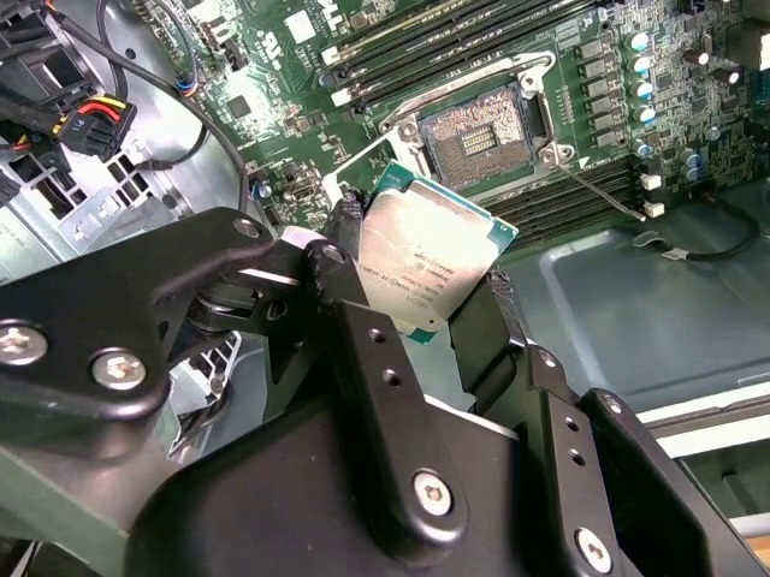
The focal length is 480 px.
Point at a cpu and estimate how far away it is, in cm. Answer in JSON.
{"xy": [427, 253], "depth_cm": 14.5}
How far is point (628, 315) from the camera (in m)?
0.26
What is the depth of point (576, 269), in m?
0.31
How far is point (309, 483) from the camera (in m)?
0.06
